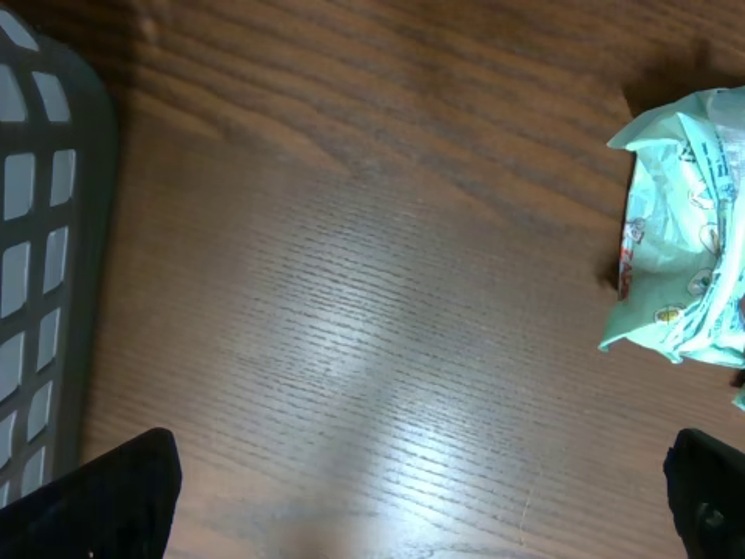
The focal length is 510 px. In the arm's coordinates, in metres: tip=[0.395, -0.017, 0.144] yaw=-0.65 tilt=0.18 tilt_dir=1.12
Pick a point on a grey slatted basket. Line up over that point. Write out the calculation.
Grey slatted basket: pixel (17, 123)
Where the gripper would land: (430, 263)
Gap right in the image ≈ -0.131 m
Gap up in the image ≈ 0.063 m
Image right, in the arm's axes = (cos(yaw), sin(yaw)) = (cos(-0.65), sin(-0.65)) = (0.796, -0.605)
Image up, in the arm's axes = (-sin(yaw), cos(yaw)) = (0.605, 0.796)
Move = gap right · image right + gap up · image up = -0.131 · (0.796, -0.605) + 0.063 · (0.605, 0.796) = (-0.066, 0.129) m
New position = tip + move = (0.395, -0.017) + (-0.066, 0.129) = (0.329, 0.112) m
Length of the move = √((-0.066)² + 0.129²) = 0.145 m
Lined up already (within 0.02 m)? 0.145 ≥ 0.02, so no
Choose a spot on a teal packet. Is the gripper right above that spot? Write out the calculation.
Teal packet: pixel (711, 142)
Where the gripper would land: (430, 263)
Gap right in the image ≈ 0.103 m
Gap up in the image ≈ 0.058 m
Image right, in the arm's axes = (cos(yaw), sin(yaw)) = (cos(-0.65), sin(-0.65)) = (0.796, -0.605)
Image up, in the arm's axes = (-sin(yaw), cos(yaw)) = (0.605, 0.796)
Move = gap right · image right + gap up · image up = 0.103 · (0.796, -0.605) + 0.058 · (0.605, 0.796) = (0.117, -0.016) m
New position = tip + move = (0.395, -0.017) + (0.117, -0.016) = (0.512, -0.033) m
Length of the move = √(0.117² + (-0.016)²) = 0.118 m
Lined up (within 0.02 m)? 0.118 ≥ 0.02, so no
